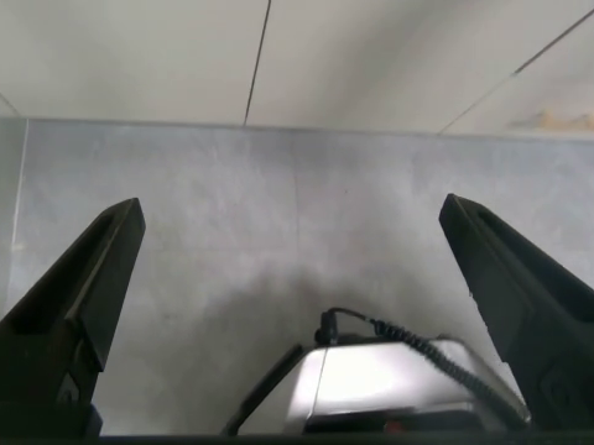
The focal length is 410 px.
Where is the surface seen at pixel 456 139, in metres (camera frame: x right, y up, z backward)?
(0.373, 0.199, -0.996)

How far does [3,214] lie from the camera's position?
2.205 ft

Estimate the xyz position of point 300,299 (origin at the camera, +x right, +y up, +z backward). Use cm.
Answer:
(0.3, -15.3, -80.7)

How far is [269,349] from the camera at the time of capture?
0.770 meters

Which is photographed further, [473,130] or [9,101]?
[473,130]

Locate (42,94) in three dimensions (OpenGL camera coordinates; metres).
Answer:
(-0.399, 0.201, -0.600)

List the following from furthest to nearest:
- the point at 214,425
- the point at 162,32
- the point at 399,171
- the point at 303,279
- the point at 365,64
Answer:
the point at 399,171 > the point at 303,279 > the point at 214,425 > the point at 365,64 > the point at 162,32

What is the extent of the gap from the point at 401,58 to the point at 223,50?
255 mm

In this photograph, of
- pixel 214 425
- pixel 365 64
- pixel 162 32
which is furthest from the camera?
pixel 214 425

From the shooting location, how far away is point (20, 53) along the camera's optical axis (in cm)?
50.7

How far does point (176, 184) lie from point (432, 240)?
1.834 feet

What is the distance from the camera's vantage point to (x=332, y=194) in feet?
2.874

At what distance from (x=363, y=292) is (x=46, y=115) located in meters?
0.676

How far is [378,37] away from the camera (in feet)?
1.792

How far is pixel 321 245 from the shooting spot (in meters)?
0.844

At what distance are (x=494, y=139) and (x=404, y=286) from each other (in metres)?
0.455

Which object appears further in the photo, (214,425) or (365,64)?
(214,425)

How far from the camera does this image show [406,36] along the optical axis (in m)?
0.549

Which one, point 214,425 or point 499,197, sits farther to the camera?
point 499,197

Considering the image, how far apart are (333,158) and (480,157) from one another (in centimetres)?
37.1

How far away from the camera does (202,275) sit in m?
0.775

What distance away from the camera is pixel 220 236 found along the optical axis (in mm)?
801

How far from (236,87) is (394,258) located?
0.481 m
